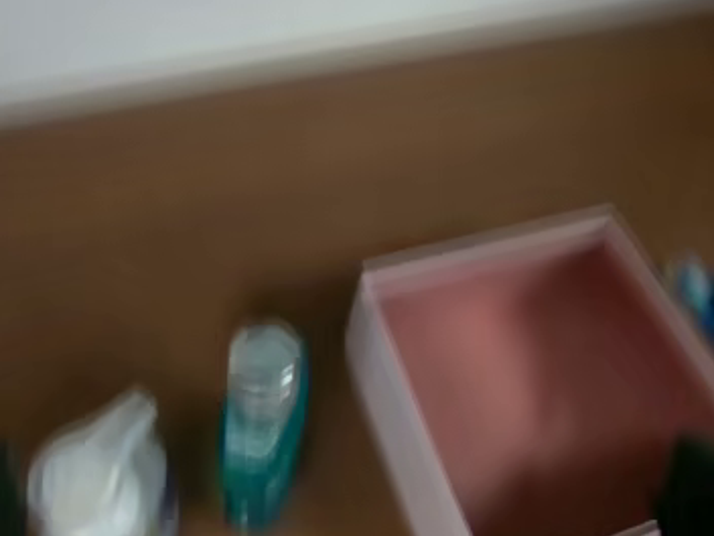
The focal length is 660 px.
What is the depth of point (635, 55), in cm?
74.0
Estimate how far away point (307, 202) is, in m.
0.560
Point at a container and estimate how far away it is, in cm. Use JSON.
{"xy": [536, 370], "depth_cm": 49.1}
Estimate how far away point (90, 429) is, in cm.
27.1
